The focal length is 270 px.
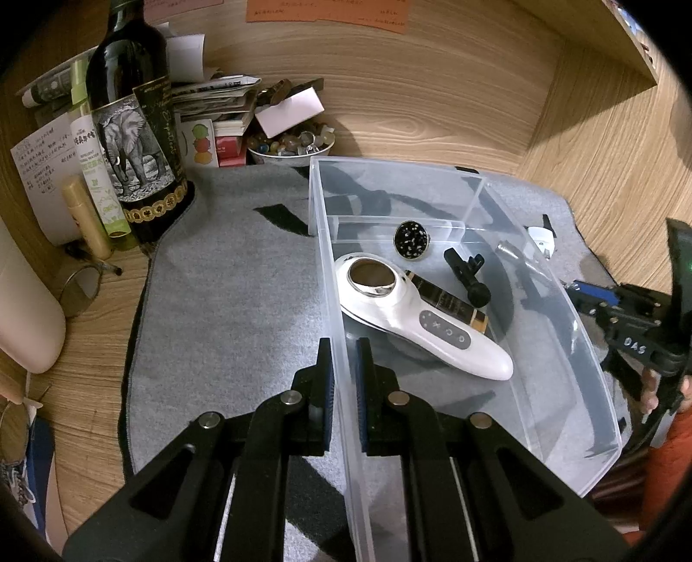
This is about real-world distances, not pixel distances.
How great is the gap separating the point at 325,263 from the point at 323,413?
6.9 cm

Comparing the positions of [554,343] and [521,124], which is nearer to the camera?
[554,343]

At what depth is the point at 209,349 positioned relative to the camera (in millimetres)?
159

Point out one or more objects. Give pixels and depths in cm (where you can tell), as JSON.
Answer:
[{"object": "black clip", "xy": [467, 272], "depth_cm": 21.3}, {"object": "dark wine bottle", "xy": [133, 129]}, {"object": "dark slim stick", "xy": [450, 302], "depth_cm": 18.9}, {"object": "clear plastic bin", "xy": [328, 276]}]

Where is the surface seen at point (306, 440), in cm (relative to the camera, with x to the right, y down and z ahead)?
(-1.1, 4.6, 6.5)

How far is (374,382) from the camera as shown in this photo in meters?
0.086

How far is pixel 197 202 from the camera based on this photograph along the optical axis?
208mm

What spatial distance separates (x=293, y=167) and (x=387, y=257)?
14.2 cm

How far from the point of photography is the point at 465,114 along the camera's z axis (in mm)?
346

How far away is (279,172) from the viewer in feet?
0.847

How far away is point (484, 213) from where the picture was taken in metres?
0.213

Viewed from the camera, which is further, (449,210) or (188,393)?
(449,210)

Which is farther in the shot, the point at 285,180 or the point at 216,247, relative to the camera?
the point at 285,180

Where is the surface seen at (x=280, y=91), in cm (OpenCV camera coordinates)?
(-6.9, -19.6, 21.8)

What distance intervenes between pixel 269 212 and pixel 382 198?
0.110 meters

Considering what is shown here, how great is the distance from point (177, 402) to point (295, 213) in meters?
0.196

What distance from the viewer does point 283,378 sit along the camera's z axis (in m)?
0.156

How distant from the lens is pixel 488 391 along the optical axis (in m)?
0.163
